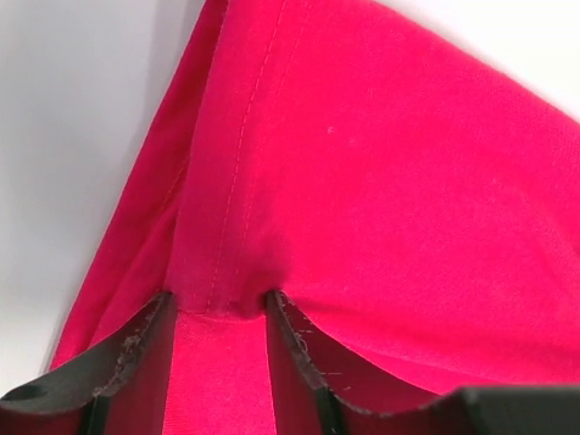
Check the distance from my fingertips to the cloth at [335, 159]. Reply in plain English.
Distance from the claw tips to the cloth at [335, 159] is estimated at 57 millimeters.

